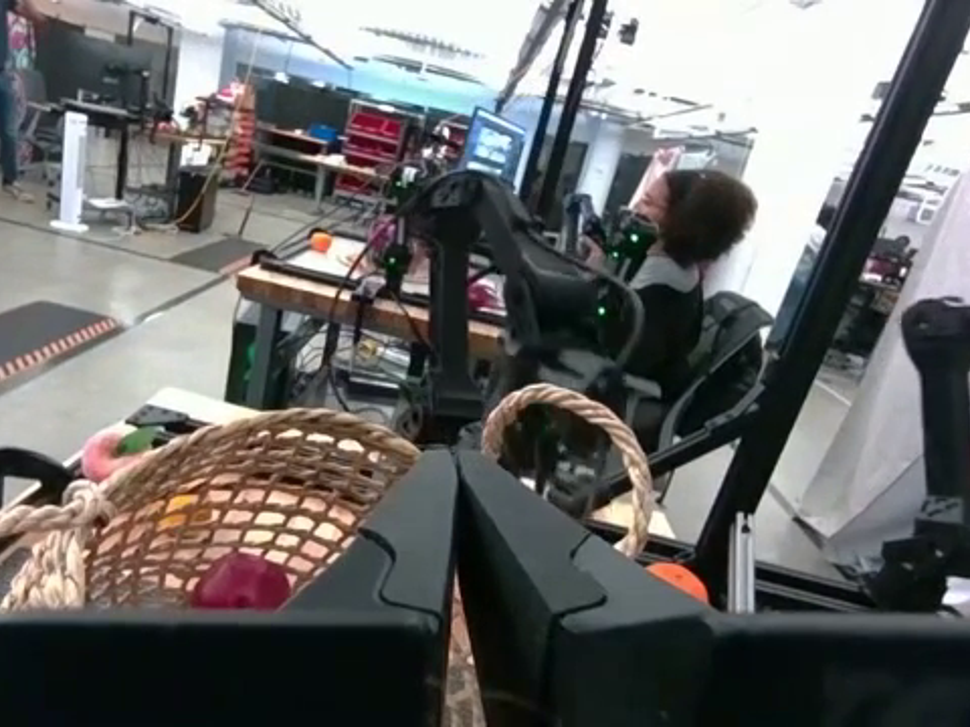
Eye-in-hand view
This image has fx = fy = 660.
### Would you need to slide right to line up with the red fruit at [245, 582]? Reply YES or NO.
NO.

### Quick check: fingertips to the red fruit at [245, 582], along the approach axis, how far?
Around 320 millimeters.

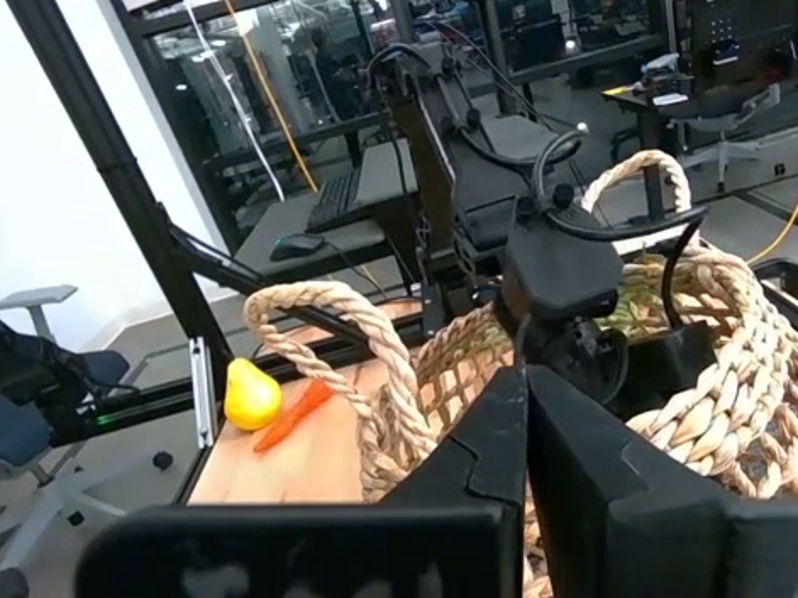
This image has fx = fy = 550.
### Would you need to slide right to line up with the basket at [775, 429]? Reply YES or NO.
YES.

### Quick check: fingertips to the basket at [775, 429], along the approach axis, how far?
Around 115 millimeters.

